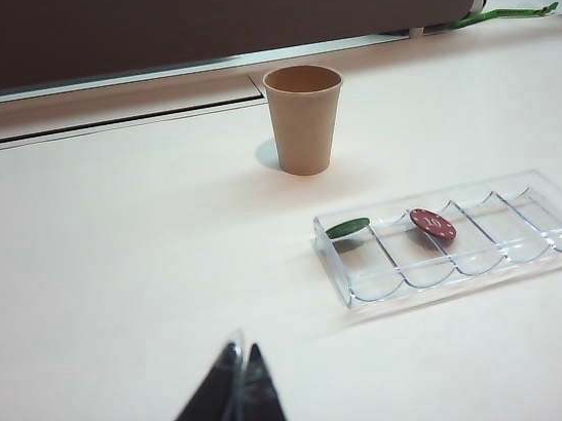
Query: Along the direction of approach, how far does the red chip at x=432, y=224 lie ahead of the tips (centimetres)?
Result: 24.4 cm
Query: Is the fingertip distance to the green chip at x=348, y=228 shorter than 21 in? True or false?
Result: true
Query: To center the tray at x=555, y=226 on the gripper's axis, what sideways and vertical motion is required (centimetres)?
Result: 22.4 cm to the right / 14.0 cm down
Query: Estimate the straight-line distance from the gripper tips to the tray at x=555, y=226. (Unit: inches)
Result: 14.3 in
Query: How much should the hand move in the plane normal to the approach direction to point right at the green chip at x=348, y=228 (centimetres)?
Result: 5.5 cm to the right / 13.0 cm down
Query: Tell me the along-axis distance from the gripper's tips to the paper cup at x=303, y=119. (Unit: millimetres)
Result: 324 mm
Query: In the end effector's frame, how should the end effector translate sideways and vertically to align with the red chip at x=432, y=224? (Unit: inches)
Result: 4.9 in to the right / 5.3 in down
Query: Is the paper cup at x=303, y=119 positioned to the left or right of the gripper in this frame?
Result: right
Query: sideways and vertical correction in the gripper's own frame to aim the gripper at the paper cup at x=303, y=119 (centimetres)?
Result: 2.2 cm to the right / 7.8 cm down
